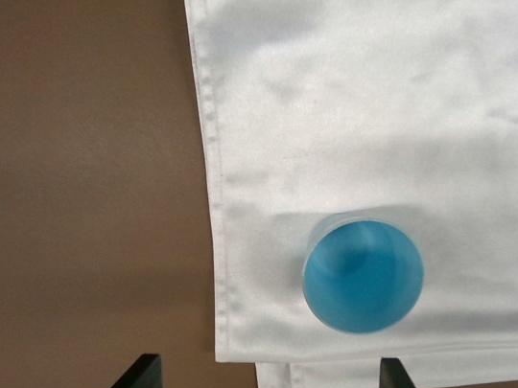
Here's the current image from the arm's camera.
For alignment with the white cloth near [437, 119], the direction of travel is right.
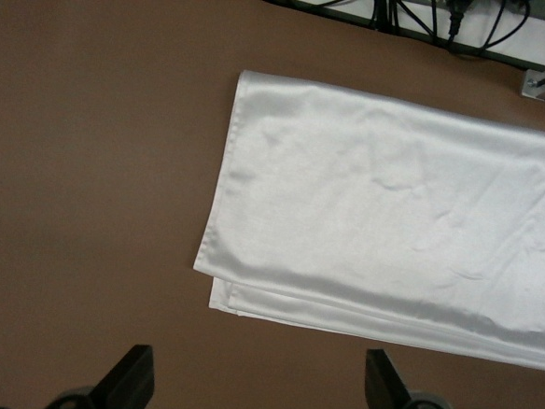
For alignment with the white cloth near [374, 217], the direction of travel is right.
